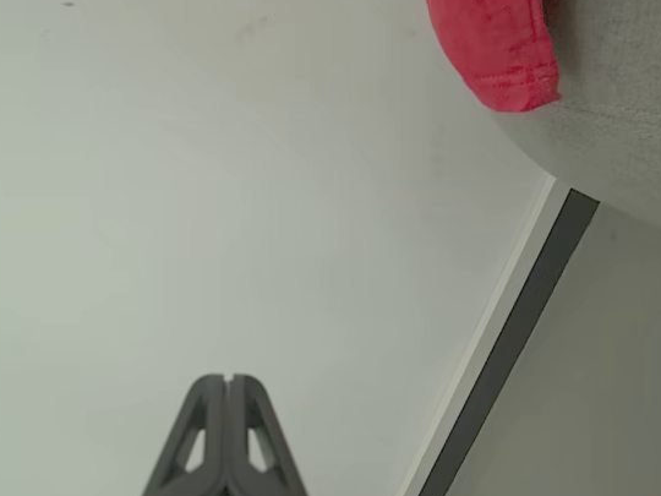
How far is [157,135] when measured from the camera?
23.88 inches

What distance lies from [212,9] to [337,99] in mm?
146

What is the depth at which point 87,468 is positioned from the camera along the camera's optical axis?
0.690 m

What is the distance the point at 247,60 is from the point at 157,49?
0.087 meters

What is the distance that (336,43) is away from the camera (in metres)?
0.623

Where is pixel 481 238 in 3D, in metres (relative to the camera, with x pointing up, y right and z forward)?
(0.008, 0.165, 0.716)

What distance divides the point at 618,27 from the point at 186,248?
0.467m

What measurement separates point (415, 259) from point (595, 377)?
238 mm

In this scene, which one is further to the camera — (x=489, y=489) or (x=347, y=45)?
(x=489, y=489)

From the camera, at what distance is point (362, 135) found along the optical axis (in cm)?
65.4

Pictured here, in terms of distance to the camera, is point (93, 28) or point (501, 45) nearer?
point (501, 45)

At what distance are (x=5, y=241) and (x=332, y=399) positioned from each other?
42.2cm

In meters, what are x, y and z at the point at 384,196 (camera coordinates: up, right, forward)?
(0.053, 0.054, 0.677)

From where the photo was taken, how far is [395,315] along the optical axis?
2.366 feet

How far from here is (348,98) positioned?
640mm

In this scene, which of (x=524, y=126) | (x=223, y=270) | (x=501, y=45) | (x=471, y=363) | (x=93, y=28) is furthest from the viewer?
(x=471, y=363)

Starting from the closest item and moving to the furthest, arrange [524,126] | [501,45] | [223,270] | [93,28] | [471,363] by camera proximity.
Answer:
[501,45] → [524,126] → [93,28] → [223,270] → [471,363]

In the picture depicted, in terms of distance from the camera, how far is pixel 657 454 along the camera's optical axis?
59.0cm

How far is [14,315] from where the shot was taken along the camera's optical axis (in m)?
0.621

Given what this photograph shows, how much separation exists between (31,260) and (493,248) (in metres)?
0.515

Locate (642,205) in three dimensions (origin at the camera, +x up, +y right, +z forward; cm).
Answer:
(1.9, 14.8, 31.9)

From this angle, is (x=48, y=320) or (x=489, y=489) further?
(x=489, y=489)

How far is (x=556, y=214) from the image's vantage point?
0.725m
